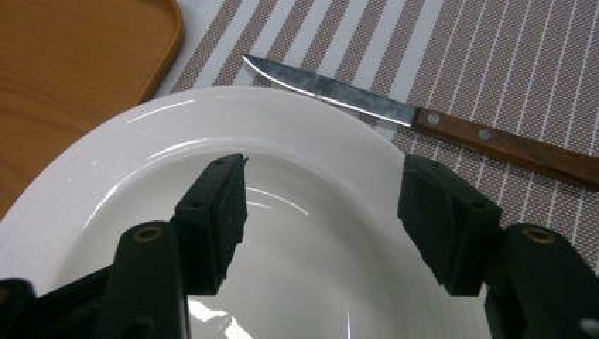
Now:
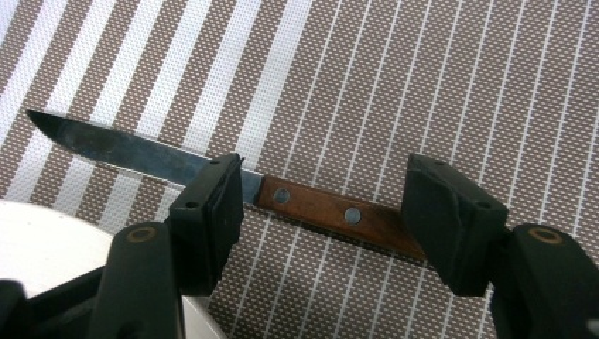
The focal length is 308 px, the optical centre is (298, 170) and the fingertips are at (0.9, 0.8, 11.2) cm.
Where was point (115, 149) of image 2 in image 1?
[306, 82]
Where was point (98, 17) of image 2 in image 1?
out of view
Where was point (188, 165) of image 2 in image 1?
[370, 100]
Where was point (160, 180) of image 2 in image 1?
[348, 107]
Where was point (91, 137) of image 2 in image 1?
[288, 73]
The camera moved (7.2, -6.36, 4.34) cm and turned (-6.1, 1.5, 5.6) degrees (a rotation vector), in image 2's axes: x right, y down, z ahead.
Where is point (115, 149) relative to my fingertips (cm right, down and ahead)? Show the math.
In image 1: (306, 82)
Lens distortion: small
Corrected for the turn = (306, 82) rotated by (6.1, -1.5, -5.6) degrees = (287, 45)
Shift in x = 287 - 115 = 172 px
Pixels from centre = 287 - 298 = -11 px
Depth = (focal length * move right - pixels from centre * move ahead) / shift = (308 * 7.2 - (-11) * 4.34) / 172 = (2217.6 - (-47.74)) / 172 = 2265.34 / 172 = 13.2 cm
Right of the camera = (x - centre x) * depth / focal length = (115 - 298) * 13.2 / 308 = -7.8 cm
Down from the camera = (y - centre y) * depth / focal length = (149 - 170) * 13.2 / 308 = -0.9 cm
From the fingertips = (right, down, depth) - fingertips = (-7.8, -0.9, 13.2) - (0.9, 0.8, 11.2) = (-8.7, -1.7, 2.0) cm
Between the fingers? no
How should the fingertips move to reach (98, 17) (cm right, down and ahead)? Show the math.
In image 1: out of view, so can't triangulate
Depth: about 14.3 cm
Right of the camera = (x - centre x) * depth / focal length = (98 - 298) * 14.3 / 308 = -9.3 cm
Down from the camera = (y - centre y) * depth / focal length = (17 - 170) * 14.3 / 308 = -7.1 cm
From the fingertips = (right, down, depth) - fingertips = (-9.3, -7.1, 14.3) - (0.9, 0.8, 11.2) = (-10.2, -7.9, 3.1) cm
Between the fingers? no
